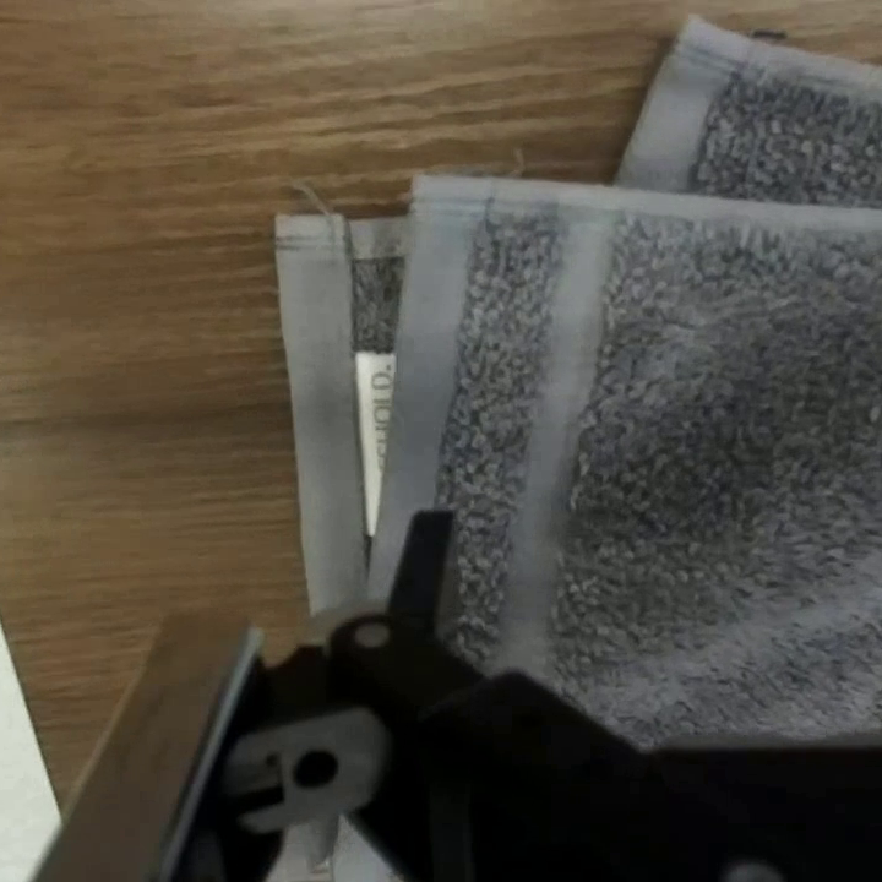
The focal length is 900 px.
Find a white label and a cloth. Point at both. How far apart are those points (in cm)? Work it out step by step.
White label: at (374, 363), depth ~ 18.9 cm
Cloth: at (717, 381), depth ~ 18.4 cm
Gap across the image ~ 7.1 cm
Depth gap = 18.9 - 18.4 = 0.5 cm
Straight-line distance = sqrt(gap across the image**2 + depth gap**2) = sqrt(7.1**2 + 0.5**2) = 7.1 cm
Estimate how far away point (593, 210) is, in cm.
17.2
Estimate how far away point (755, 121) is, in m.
0.17
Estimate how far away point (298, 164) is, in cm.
18.1
